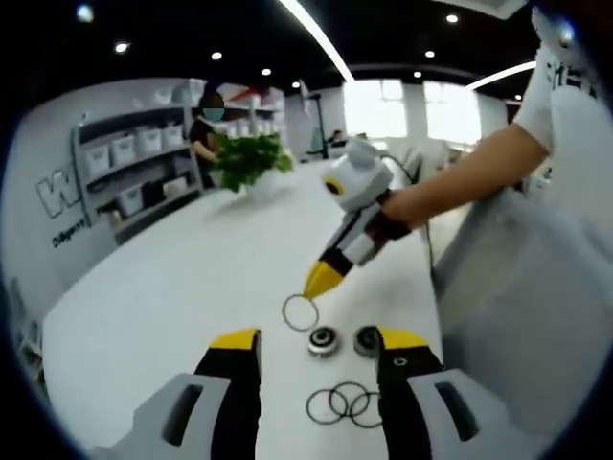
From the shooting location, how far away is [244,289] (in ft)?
1.148

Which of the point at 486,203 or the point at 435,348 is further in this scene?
the point at 486,203

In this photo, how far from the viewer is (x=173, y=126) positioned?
1663 mm

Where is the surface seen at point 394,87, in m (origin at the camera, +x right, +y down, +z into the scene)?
(1.968, -3.592, 3.721)

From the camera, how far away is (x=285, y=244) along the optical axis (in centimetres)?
48.3

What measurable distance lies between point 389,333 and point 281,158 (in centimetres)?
81.6

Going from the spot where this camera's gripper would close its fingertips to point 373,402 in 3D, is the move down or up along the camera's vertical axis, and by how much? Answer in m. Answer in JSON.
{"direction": "down", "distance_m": 0.118}

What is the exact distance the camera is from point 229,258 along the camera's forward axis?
18.02 inches

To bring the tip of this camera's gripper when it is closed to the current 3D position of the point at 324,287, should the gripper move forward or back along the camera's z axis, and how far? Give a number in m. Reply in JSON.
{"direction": "forward", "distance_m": 0.105}

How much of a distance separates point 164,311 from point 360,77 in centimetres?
558.6

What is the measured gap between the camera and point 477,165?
7.71 inches

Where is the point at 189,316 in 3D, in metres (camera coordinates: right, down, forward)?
(-0.219, 0.144, 0.291)

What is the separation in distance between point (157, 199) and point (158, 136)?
2.346 ft

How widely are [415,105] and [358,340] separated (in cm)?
535.6

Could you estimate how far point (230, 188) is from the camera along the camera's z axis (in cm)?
78.7

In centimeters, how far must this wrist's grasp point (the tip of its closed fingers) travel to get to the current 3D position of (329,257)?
12.1

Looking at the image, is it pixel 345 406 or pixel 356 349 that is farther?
pixel 356 349

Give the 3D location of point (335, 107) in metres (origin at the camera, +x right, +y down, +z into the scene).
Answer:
(0.559, -3.181, 4.365)

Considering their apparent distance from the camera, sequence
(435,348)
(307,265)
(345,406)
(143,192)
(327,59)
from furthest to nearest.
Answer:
(327,59) → (143,192) → (307,265) → (435,348) → (345,406)

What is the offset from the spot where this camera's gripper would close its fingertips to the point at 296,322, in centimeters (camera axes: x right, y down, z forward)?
(-2.8, 6.7, 15.9)

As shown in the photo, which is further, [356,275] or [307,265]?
[307,265]

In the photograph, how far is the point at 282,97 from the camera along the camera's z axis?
406.5 centimetres

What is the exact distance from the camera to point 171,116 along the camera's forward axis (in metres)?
1.794

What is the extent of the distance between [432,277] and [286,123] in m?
5.325

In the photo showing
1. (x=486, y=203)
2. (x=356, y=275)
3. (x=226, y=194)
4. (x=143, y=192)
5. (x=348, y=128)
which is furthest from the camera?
(x=348, y=128)

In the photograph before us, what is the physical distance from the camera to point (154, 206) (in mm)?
1637

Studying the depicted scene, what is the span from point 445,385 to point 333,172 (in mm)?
224
